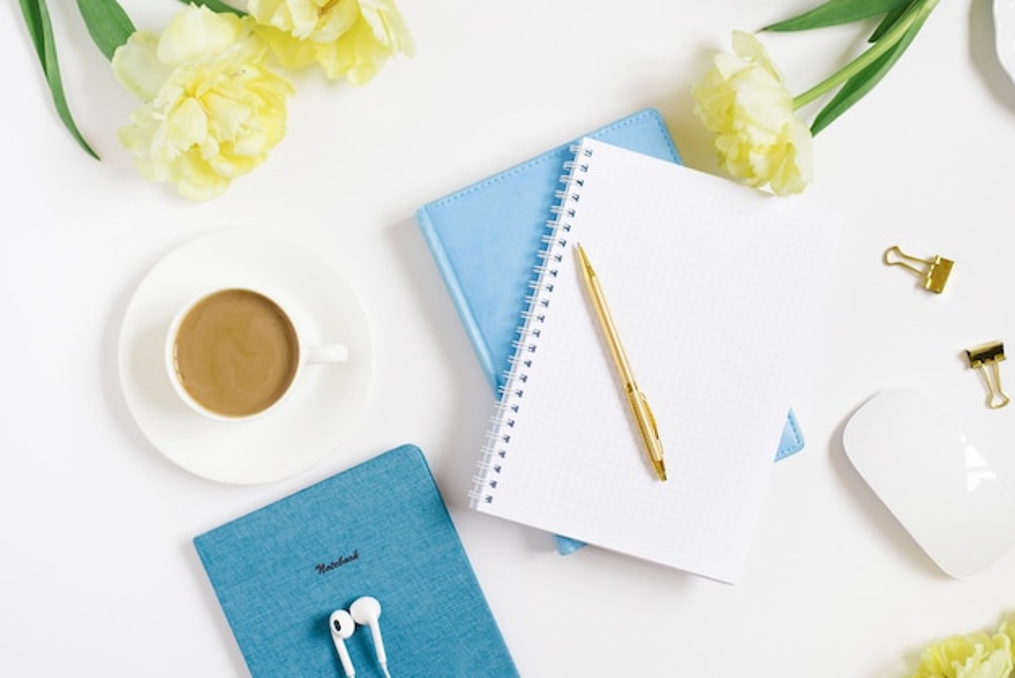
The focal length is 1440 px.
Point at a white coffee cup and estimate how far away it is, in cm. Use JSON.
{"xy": [239, 352], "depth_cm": 75.4}
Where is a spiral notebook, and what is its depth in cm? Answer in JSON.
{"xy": [681, 352], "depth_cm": 78.9}
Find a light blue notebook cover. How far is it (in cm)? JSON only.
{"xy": [513, 245], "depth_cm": 79.0}
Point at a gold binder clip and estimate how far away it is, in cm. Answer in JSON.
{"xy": [931, 268], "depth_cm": 81.8}
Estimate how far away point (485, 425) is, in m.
0.804
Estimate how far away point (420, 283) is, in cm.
80.0
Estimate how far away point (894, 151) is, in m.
0.819
